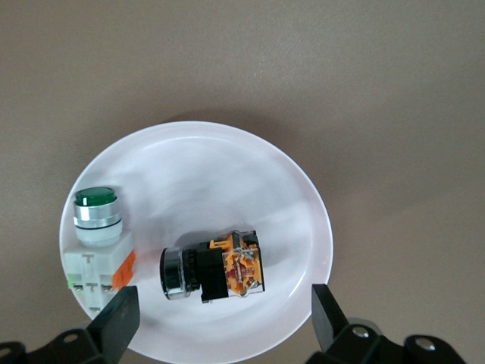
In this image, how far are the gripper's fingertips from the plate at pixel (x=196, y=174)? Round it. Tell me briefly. From the fingertips, the distance to the plate at pixel (x=196, y=174) comes to 0.08 metres.
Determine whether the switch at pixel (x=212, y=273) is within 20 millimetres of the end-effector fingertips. no
